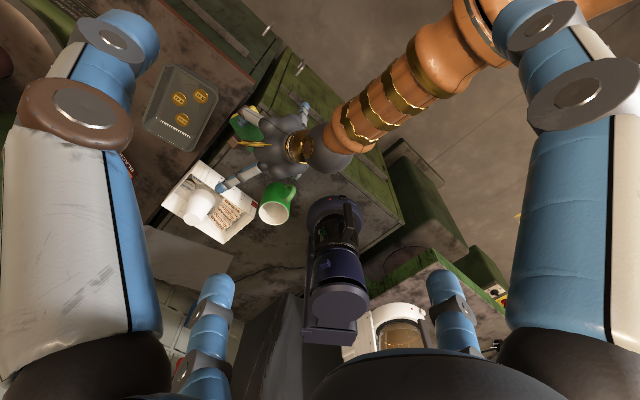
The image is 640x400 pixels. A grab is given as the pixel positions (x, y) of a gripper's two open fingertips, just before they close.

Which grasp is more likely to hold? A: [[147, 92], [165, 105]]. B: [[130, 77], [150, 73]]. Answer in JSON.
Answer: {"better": "A", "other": "misses"}

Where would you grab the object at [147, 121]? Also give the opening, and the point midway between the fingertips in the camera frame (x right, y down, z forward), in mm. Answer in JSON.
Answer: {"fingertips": [[145, 86], [167, 111]], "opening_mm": 65, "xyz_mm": [-369, -228, 695]}

